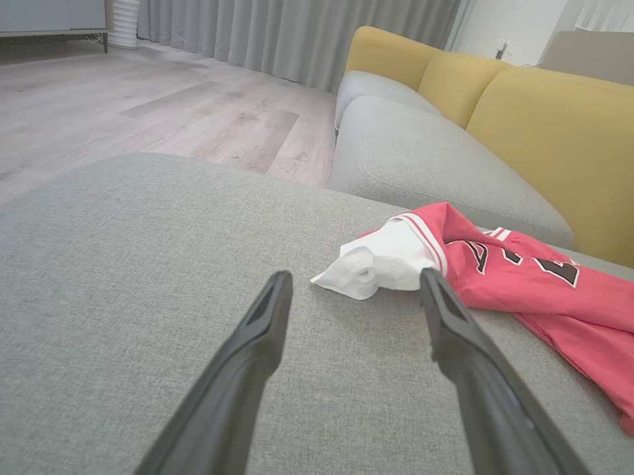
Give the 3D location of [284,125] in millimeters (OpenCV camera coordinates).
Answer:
(-193, -687, 2035)

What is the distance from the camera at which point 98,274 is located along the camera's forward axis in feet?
0.811

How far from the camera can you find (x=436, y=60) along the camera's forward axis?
7.762ft

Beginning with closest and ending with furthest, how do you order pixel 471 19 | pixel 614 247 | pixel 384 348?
pixel 384 348, pixel 614 247, pixel 471 19

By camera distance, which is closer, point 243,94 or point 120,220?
point 120,220

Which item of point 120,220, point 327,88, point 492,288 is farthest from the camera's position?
point 327,88

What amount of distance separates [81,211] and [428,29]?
3.839 metres

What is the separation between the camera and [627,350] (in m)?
0.229

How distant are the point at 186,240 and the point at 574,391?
0.344 meters

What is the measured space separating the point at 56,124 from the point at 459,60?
80.88 inches

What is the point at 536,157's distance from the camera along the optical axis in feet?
3.185

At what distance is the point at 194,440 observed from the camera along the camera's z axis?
56mm

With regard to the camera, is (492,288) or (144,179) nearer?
(492,288)

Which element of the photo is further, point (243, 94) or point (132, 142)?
point (243, 94)

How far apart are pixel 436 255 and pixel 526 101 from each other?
1215 millimetres

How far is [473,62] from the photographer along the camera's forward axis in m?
1.708

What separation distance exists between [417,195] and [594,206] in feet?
1.552

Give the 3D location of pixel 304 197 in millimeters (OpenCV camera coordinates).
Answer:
(-14, -51, 425)

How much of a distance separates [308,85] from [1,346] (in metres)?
3.801

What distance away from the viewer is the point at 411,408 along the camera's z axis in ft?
0.643

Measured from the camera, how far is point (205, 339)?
214 millimetres

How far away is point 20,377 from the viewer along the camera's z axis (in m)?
0.180

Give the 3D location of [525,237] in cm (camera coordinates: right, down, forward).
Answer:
(24.9, -0.1, 35.9)
